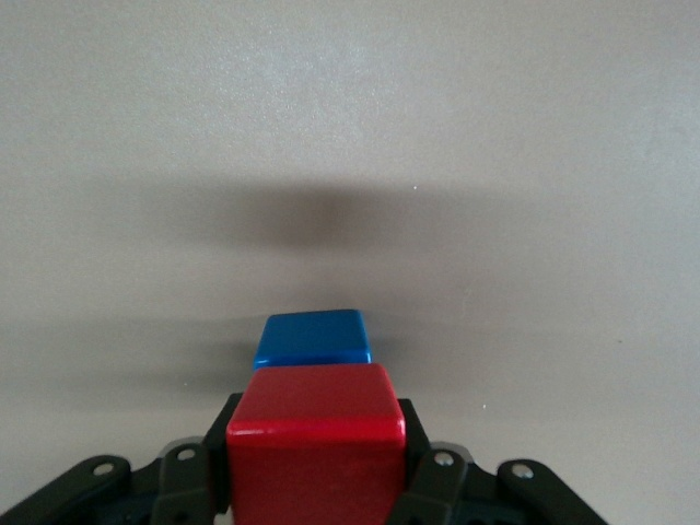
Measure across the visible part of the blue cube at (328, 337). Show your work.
Real size ≈ 4.8 cm
Endpoints: (259, 342), (367, 335)
Apparent size = √((367 − 259)² + (342 − 335)²) = 108 px
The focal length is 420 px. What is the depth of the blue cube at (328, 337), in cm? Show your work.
Depth = focal length × real size ÷ apparent size = 420 × 4.8 ÷ 108 = 18.7 cm
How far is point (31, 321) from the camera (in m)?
0.212
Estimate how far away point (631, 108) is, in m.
0.205
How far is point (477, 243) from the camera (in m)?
0.218
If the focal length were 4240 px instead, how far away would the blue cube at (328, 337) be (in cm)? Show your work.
Depth = focal length × real size ÷ apparent size = 4240 × 4.8 ÷ 108 = 188.4 cm
